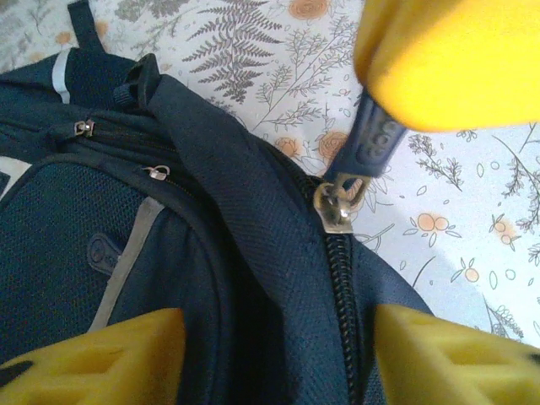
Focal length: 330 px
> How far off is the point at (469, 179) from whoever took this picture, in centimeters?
Depth: 23.3 centimeters.
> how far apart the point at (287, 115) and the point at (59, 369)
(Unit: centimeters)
Around 24.8 centimeters.
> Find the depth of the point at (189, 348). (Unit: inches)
The point at (189, 348) sits about 3.6 inches away.
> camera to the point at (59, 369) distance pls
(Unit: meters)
The depth is 0.064 meters.
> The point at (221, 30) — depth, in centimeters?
About 34.0 centimeters from the camera.
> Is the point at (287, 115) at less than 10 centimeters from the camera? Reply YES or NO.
NO
